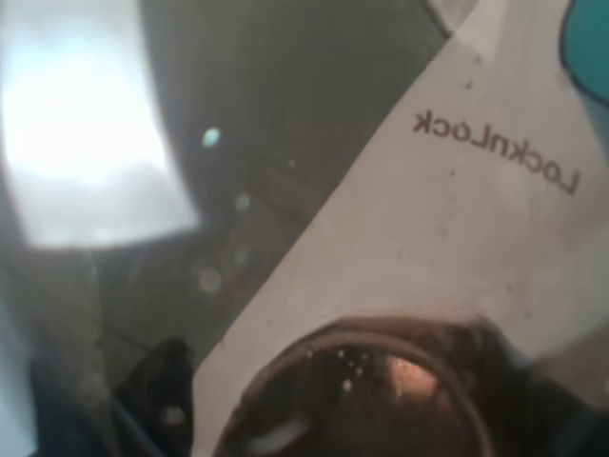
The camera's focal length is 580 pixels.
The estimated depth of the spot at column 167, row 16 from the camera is 38.5 centimeters.
